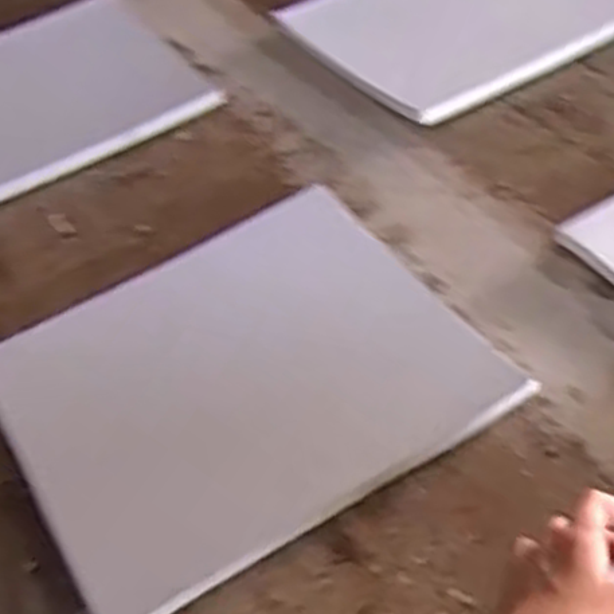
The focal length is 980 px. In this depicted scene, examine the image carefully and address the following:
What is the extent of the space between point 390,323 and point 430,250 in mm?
89

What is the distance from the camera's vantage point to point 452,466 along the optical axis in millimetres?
566

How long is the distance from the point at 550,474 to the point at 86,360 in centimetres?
28.6

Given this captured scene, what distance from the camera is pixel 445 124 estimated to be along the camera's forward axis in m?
0.78

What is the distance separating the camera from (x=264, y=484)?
560 mm

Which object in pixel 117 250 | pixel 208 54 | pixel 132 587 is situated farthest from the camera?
pixel 208 54

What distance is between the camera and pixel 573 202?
0.70m

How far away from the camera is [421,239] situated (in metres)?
0.70

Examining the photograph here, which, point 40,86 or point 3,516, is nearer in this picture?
point 3,516

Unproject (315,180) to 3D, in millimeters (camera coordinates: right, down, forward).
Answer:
(6, -98, 751)

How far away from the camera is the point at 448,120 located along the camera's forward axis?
30.57 inches

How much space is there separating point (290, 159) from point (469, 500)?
321 millimetres

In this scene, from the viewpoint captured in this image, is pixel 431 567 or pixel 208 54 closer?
pixel 431 567

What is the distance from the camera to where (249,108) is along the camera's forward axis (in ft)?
2.67

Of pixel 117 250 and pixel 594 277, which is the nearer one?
pixel 594 277

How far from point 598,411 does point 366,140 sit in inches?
11.93

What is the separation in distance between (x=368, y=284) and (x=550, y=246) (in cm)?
13.6

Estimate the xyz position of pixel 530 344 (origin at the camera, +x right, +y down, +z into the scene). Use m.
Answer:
(0.140, 0.023, 0.617)

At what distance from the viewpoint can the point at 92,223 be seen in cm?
75.3

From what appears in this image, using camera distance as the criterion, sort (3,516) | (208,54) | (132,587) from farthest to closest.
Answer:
1. (208,54)
2. (3,516)
3. (132,587)

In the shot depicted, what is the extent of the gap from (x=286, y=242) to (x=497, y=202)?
0.17m

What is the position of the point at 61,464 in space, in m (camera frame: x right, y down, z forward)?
(-0.141, 0.089, 0.580)

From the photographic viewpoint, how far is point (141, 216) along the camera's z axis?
739mm
